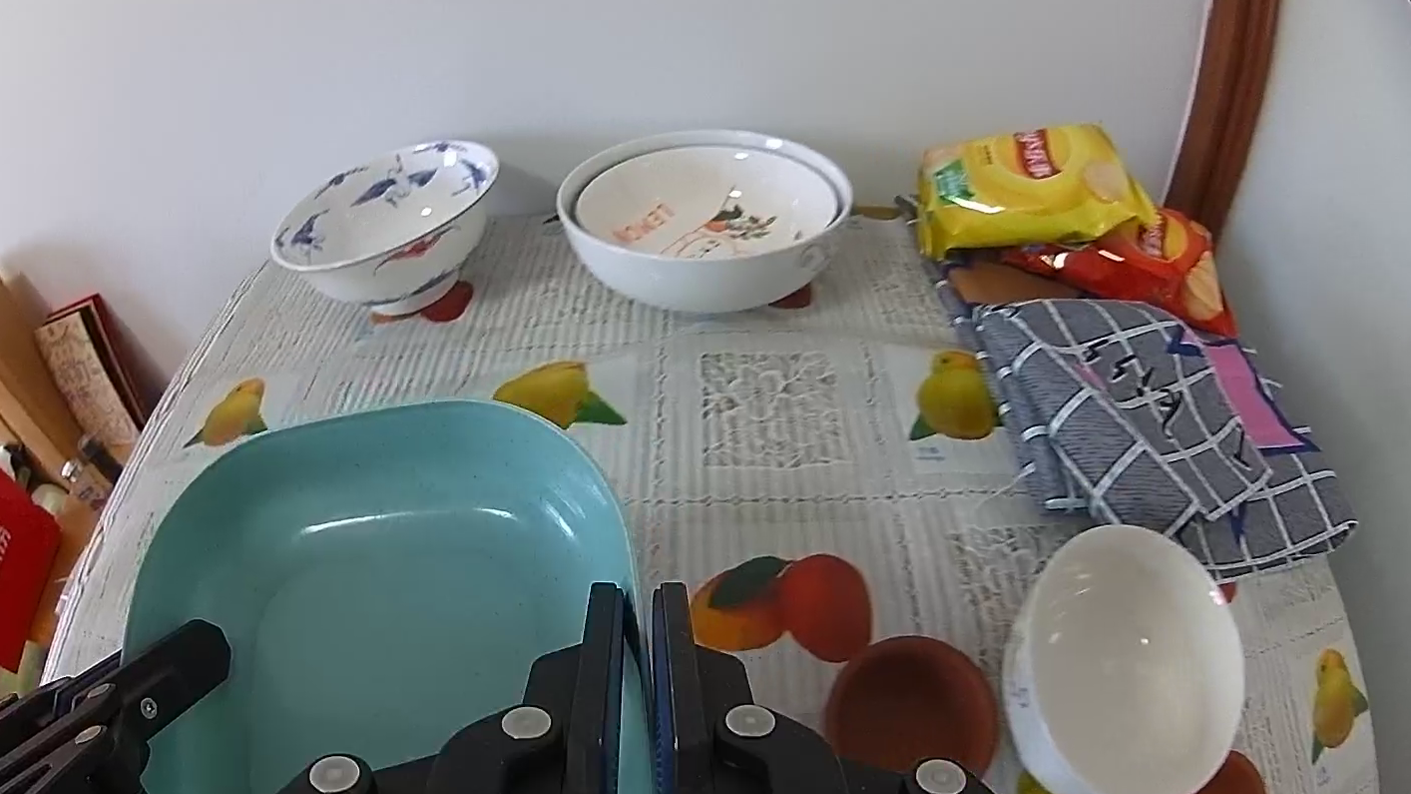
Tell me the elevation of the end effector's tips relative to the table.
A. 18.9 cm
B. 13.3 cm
B. 13.3 cm
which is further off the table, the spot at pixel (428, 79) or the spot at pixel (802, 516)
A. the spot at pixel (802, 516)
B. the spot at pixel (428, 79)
B. the spot at pixel (428, 79)
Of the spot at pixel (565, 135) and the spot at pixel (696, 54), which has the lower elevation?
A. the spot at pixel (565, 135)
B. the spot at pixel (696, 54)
A. the spot at pixel (565, 135)
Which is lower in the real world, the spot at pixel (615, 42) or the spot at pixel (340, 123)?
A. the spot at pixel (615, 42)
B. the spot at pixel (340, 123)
B. the spot at pixel (340, 123)
